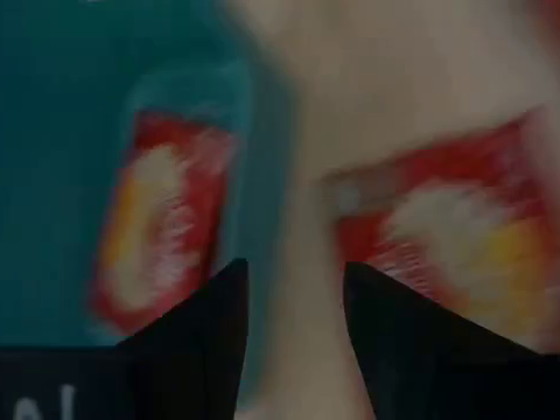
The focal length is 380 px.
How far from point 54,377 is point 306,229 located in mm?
193

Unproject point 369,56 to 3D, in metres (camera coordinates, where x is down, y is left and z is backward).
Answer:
(-0.085, -0.049, -0.212)

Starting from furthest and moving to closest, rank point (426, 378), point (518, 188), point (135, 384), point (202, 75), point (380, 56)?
1. point (202, 75)
2. point (380, 56)
3. point (518, 188)
4. point (426, 378)
5. point (135, 384)

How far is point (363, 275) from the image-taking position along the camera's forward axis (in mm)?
92

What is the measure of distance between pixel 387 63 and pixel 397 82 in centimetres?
1.2

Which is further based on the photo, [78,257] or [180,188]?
[78,257]

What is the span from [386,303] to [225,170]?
0.523 ft

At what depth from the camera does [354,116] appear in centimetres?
21.4

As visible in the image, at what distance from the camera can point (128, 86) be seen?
28.3cm

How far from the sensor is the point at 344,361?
0.686 ft

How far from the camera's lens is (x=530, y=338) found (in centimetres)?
16.8

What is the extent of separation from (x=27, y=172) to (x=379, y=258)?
0.235 metres

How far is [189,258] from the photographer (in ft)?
0.740

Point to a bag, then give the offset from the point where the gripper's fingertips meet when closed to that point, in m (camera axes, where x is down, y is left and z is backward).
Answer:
(452, 233), offset (-0.008, -0.077, -0.076)

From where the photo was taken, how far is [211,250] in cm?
22.6

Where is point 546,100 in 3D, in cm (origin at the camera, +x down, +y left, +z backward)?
(-4.9, -12.1, -17.4)

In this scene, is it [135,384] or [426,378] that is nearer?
[135,384]

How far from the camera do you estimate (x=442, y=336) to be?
2.49 inches
